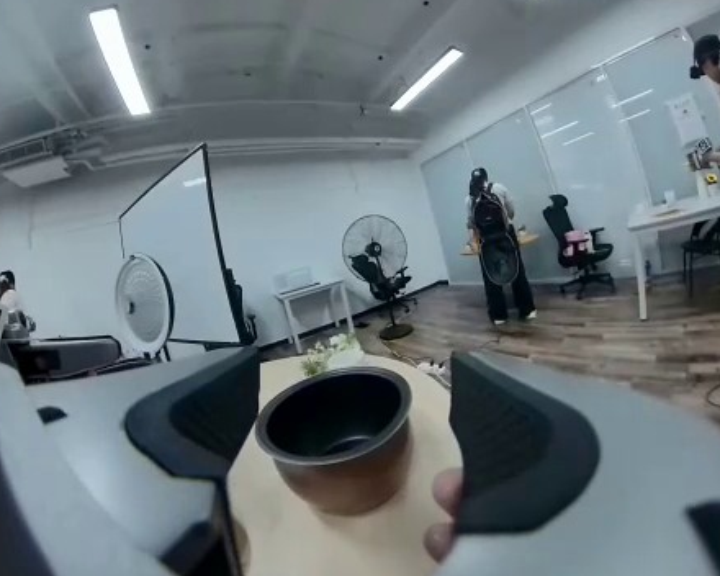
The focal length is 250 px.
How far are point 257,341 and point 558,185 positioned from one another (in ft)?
14.15

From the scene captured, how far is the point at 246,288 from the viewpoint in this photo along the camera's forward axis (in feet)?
10.15

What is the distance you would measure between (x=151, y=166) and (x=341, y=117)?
9.847 feet

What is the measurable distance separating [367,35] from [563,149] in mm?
2859

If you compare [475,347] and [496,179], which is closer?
[475,347]

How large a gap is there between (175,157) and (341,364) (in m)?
3.22

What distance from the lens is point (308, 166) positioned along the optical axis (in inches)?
134.70

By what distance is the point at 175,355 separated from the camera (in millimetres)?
2593

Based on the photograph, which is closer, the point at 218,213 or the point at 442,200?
the point at 218,213

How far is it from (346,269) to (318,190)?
1.28 meters

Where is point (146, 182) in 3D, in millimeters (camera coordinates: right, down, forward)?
(-2814, -1236, 2377)

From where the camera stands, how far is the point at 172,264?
106.0 centimetres

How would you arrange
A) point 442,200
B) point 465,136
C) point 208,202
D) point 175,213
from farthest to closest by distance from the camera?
1. point 442,200
2. point 465,136
3. point 175,213
4. point 208,202

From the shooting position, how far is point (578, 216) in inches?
90.42

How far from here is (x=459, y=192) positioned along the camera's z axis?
3657 mm

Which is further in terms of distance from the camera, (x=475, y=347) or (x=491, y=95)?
(x=491, y=95)

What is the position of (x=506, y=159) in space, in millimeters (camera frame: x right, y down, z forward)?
(2055, -1675, 2793)

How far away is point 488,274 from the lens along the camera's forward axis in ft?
7.01

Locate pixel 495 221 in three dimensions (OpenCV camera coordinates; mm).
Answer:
(1230, -556, 2015)

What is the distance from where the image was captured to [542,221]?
8.880 feet

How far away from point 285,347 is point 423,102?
4.55 meters

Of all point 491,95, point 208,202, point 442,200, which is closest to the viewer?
point 208,202

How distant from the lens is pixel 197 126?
2473mm
